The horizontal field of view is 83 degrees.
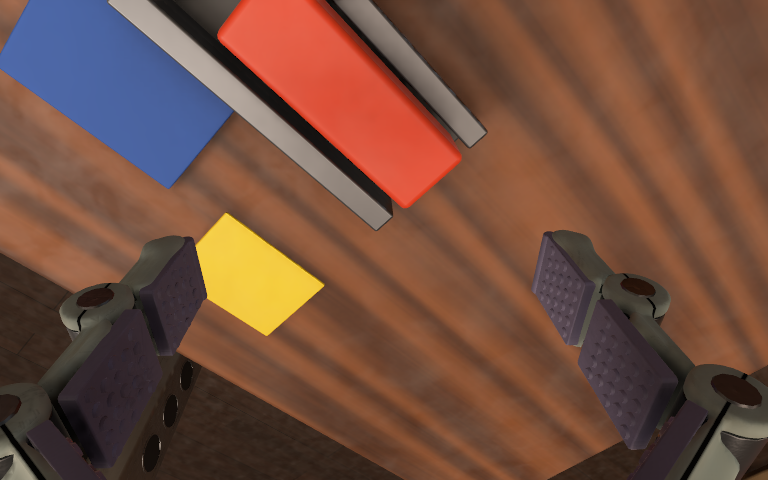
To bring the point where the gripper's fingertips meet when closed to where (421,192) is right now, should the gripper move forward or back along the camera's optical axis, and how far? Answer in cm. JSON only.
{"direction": "forward", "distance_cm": 10.5}

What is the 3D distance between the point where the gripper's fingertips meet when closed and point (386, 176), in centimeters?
10.7

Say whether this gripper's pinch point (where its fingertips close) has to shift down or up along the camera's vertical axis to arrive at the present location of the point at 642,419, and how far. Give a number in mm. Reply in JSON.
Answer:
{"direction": "down", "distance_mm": 30}

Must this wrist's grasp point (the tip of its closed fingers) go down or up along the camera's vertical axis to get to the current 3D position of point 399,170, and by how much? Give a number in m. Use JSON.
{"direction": "up", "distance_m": 0.045}

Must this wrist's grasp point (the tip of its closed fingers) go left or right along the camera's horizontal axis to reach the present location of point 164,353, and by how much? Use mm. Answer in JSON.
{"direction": "left", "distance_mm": 55}

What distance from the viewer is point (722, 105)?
1.007 ft

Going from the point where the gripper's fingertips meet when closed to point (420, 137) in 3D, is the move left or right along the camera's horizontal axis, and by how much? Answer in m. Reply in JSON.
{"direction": "right", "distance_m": 0.023}

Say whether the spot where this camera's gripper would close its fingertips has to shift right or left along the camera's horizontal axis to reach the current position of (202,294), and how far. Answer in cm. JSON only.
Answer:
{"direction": "left", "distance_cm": 5.3}

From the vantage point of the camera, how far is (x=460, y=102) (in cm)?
26.1

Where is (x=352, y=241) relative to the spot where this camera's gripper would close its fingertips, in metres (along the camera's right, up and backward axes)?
(-0.021, 0.006, -0.212)

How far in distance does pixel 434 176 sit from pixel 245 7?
0.121 meters

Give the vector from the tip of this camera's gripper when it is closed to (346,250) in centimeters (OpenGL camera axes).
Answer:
(-2.7, -0.1, -21.6)

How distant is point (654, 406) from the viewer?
88mm

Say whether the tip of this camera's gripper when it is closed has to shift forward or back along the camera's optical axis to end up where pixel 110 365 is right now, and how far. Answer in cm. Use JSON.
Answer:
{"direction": "back", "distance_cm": 5.0}

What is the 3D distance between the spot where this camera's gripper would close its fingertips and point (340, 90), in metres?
0.111

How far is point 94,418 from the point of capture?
0.085 metres

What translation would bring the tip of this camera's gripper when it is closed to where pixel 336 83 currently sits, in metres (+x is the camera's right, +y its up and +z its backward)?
(-0.019, 0.083, -0.073)

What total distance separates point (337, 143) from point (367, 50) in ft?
0.160

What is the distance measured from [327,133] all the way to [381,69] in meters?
0.041

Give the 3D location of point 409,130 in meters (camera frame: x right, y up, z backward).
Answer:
(0.013, 0.057, -0.226)
